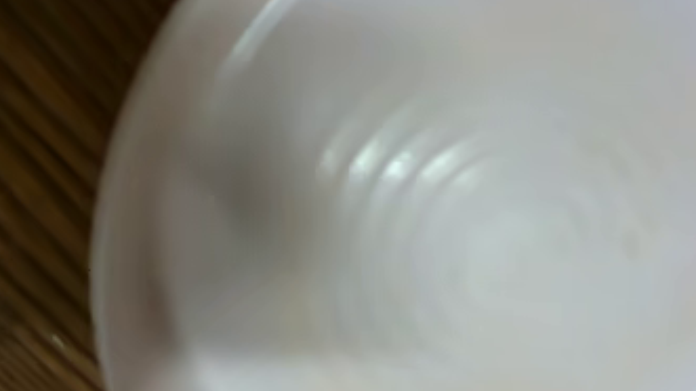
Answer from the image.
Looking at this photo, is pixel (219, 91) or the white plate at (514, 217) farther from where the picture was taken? white plate at (514, 217)
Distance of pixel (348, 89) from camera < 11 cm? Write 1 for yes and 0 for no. 0
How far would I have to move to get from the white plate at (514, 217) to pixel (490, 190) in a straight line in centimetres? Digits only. 0.9
